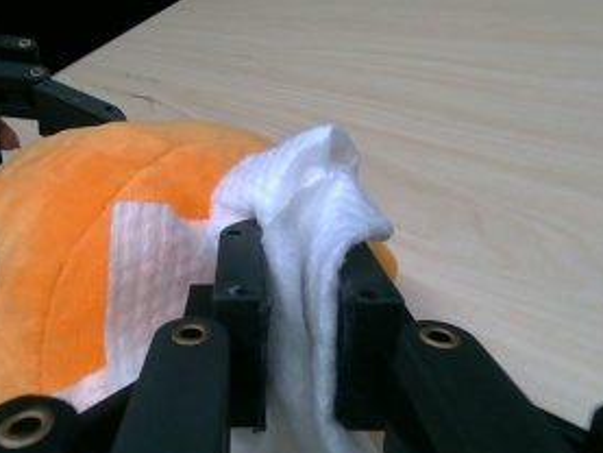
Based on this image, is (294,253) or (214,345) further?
(294,253)

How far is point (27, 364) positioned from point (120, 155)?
60 mm

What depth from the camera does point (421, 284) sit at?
0.620 feet

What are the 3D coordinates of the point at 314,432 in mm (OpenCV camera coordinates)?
(2, 34, 79)

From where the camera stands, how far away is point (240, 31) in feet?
1.438

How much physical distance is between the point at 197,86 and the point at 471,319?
0.935 ft

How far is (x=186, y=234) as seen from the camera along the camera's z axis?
102mm

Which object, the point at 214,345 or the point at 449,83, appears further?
the point at 449,83

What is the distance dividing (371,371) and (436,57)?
282mm

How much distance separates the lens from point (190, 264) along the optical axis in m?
0.101

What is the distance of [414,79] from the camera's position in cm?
30.2

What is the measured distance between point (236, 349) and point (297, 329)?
0.046ft

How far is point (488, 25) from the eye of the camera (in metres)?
0.333

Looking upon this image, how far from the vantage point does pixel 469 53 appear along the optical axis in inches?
12.20

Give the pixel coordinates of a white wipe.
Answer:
(312, 214)

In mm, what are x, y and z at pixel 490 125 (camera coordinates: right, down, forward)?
(94, -51, 252)

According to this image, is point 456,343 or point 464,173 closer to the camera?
point 456,343

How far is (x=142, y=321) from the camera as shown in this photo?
95mm
